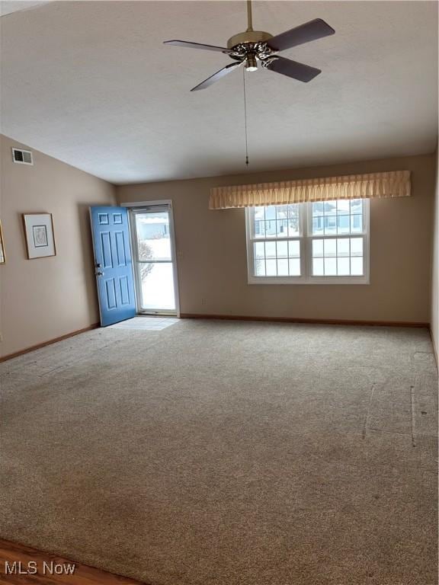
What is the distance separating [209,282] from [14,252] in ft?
9.69

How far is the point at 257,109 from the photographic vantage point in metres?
4.43

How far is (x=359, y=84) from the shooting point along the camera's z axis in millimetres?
3834

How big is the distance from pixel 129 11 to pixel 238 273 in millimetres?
4195

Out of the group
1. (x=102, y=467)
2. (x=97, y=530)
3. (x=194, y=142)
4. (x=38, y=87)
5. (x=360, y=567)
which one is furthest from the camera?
(x=194, y=142)

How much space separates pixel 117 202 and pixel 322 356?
4574 mm

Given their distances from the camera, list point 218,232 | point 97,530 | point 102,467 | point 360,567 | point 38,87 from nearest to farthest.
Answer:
point 360,567, point 97,530, point 102,467, point 38,87, point 218,232

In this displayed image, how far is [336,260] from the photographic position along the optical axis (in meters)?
6.12

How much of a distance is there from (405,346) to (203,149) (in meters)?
3.56

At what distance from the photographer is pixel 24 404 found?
3883mm

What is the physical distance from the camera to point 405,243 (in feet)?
18.6

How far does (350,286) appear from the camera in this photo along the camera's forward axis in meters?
6.04

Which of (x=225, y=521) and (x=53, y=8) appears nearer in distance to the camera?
(x=225, y=521)

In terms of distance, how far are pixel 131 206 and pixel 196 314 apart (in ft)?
7.23

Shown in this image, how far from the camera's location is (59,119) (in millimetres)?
4762

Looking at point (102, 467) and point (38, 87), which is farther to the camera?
point (38, 87)

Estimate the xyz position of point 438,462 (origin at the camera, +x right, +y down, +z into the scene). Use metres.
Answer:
(1.37, 1.06, 2.62)

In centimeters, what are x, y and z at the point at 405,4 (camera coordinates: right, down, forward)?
(122, -189, 276)

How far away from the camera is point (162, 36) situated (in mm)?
3268

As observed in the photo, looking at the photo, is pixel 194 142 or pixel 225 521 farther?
pixel 194 142

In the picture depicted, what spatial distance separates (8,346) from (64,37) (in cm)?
364

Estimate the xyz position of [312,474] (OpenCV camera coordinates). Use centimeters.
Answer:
(58, 113, 259)

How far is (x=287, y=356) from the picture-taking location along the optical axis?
4836mm
